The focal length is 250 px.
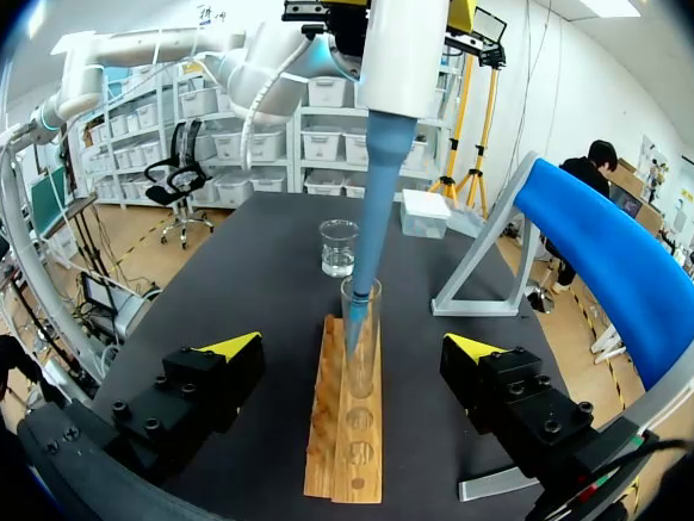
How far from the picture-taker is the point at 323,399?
0.249 metres

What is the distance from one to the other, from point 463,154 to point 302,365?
2318 mm

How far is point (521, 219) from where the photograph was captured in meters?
2.268

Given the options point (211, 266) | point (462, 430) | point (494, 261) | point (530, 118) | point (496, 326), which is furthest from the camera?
point (530, 118)

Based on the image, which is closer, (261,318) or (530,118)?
(261,318)

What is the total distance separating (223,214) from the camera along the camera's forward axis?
7.133ft

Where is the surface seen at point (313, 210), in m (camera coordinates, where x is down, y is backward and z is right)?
(-0.131, -0.648, -0.090)

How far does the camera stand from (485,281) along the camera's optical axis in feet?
1.451

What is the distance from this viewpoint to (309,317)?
1.199 ft

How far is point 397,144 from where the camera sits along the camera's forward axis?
7.4 cm

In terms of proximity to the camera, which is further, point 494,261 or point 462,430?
point 494,261

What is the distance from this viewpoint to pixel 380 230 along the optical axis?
0.100 meters

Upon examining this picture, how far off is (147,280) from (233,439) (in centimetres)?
176.6

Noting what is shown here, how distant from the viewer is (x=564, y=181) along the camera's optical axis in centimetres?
17.0

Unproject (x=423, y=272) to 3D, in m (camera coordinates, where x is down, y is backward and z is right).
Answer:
(0.023, -0.463, 0.146)

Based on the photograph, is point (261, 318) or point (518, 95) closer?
point (261, 318)

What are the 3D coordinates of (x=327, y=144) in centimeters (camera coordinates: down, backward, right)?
(-84.0, -169.4, -14.8)

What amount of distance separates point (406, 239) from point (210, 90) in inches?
81.16

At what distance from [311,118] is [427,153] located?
1070 mm

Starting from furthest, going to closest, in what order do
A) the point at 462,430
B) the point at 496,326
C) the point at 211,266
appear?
1. the point at 211,266
2. the point at 496,326
3. the point at 462,430

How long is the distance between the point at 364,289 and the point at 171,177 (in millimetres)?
1830

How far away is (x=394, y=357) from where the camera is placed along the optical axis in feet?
1.036

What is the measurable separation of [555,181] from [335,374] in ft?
1.065
